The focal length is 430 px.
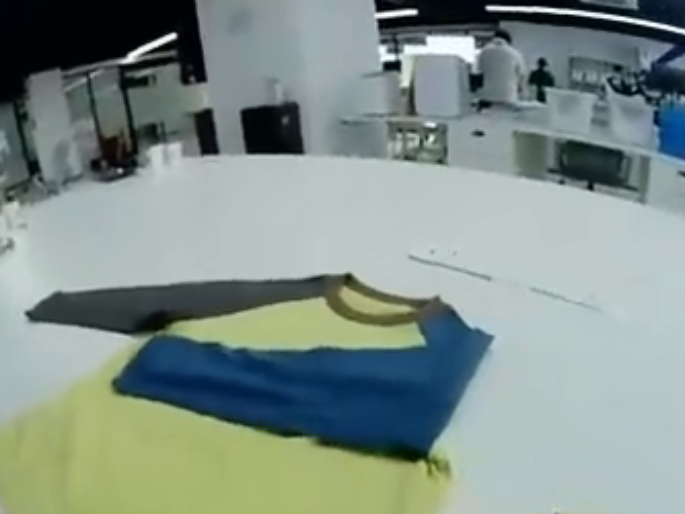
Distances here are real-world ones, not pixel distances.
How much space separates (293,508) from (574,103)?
7.916 feet

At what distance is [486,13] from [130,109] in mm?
5473

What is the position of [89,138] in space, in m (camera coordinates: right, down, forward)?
(-3.429, -1.813, 5.225)

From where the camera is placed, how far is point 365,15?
10.526 feet

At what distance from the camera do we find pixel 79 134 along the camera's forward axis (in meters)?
5.11

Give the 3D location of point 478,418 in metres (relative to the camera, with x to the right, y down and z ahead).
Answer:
(0.109, 0.122, 0.314)

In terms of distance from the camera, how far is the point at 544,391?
33.5cm

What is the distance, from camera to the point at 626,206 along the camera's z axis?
842 millimetres

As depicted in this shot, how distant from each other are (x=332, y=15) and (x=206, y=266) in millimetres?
2970

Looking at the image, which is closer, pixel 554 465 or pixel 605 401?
pixel 554 465

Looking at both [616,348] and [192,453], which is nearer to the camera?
[192,453]

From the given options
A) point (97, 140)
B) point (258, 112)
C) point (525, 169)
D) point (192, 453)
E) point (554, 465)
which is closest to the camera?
point (554, 465)

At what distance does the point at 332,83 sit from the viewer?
9.967 ft

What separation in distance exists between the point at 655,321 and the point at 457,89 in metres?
2.25

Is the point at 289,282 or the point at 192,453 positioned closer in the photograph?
the point at 192,453

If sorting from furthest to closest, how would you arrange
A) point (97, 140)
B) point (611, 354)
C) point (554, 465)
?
point (97, 140) → point (611, 354) → point (554, 465)

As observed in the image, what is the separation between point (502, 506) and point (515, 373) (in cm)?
14.8

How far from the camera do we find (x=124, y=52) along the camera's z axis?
5.28 meters

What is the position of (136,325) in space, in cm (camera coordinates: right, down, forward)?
(-24.8, 7.8, 48.1)

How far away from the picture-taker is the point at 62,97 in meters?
4.85

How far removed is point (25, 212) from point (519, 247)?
1635 mm

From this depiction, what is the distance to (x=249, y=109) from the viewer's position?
9.497 ft

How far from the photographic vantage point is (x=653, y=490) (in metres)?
0.22
